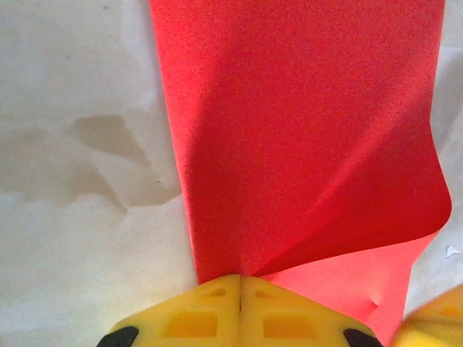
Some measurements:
Q1. fingertips—the red sheet seen at <298, 70> distance?
A1. 63 mm.

